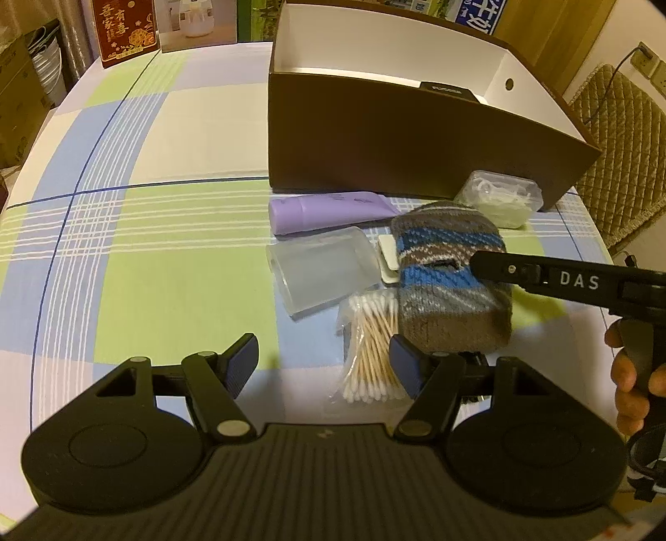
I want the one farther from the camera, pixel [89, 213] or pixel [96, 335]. pixel [89, 213]
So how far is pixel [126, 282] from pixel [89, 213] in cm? 10.0 centimetres
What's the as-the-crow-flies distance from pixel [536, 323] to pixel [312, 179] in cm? 25.2 centimetres
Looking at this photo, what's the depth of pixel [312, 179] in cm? 26.4 centimetres
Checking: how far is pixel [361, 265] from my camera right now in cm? 23.9 centimetres
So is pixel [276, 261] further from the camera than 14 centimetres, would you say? yes
